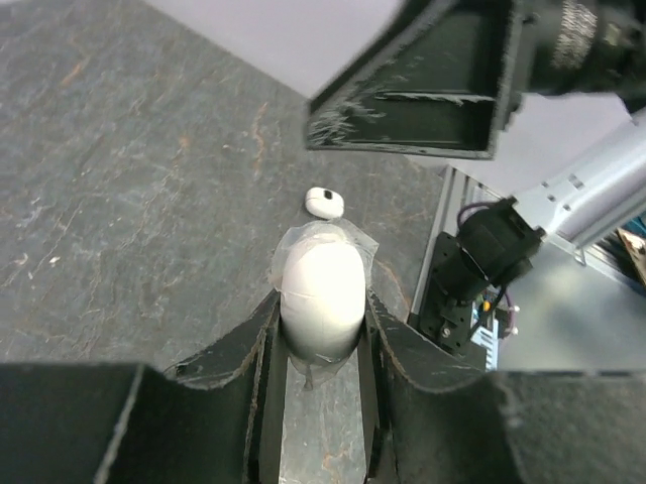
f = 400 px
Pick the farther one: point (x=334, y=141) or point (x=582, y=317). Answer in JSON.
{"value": "point (x=582, y=317)"}

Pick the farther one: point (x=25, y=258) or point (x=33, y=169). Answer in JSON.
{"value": "point (x=33, y=169)"}

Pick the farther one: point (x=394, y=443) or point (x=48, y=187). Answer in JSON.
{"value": "point (x=48, y=187)"}

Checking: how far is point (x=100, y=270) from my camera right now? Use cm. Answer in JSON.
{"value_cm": 37.8}

